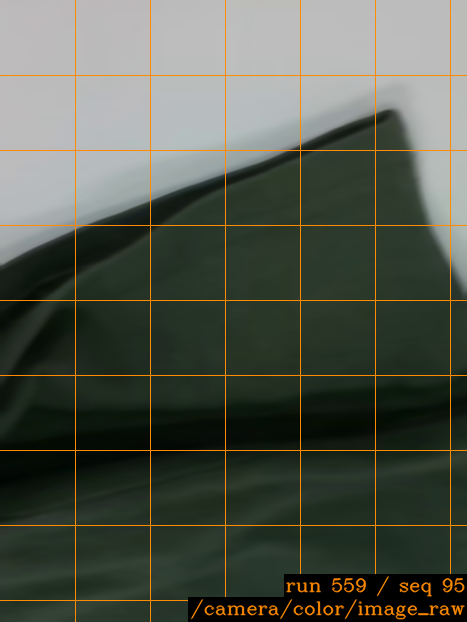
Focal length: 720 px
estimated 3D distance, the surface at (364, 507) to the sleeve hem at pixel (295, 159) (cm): 12.2
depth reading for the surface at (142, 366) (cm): 20.7
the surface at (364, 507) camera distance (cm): 24.3
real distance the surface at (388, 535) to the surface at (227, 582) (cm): 5.9
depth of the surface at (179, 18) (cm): 17.2
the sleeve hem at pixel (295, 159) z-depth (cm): 19.0
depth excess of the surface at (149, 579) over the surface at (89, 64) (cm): 5.6
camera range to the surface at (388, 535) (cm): 25.3
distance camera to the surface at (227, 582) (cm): 24.6
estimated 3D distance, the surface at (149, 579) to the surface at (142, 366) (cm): 7.2
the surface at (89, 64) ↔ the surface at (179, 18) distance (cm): 2.4
